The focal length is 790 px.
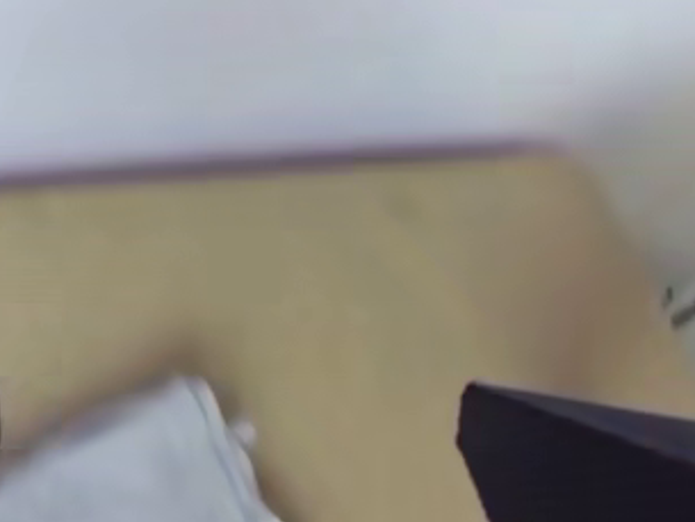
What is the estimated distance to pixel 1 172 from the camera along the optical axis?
43.4cm

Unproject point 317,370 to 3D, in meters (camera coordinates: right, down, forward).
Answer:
(-0.018, 0.070, 0.503)

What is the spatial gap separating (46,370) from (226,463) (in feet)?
0.357

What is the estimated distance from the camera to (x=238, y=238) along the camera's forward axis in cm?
52.0

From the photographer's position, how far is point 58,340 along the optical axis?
411 millimetres

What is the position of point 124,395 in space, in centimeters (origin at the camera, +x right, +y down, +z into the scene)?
(-12.1, 7.6, 41.9)

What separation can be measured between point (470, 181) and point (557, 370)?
185 mm

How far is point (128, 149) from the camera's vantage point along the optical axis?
481 mm

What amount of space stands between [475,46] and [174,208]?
252mm

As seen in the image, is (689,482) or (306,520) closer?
(689,482)

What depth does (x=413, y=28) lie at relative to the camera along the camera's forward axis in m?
0.505

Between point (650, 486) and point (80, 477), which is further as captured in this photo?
point (80, 477)

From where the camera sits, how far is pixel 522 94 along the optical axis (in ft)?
2.276

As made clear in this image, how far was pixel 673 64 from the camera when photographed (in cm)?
82.8

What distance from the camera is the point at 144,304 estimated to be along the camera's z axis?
455mm

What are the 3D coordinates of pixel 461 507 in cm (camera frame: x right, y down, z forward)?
(8.0, 16.7, 51.5)

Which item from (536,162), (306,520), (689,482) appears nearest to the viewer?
(689,482)

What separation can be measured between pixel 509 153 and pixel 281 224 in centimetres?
31.4

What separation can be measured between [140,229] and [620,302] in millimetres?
489

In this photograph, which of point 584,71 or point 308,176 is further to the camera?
point 584,71

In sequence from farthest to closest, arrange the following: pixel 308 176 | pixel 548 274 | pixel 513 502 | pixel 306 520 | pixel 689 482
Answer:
pixel 548 274, pixel 308 176, pixel 306 520, pixel 513 502, pixel 689 482

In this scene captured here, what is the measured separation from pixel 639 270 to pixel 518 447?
765mm

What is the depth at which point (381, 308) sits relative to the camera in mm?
561
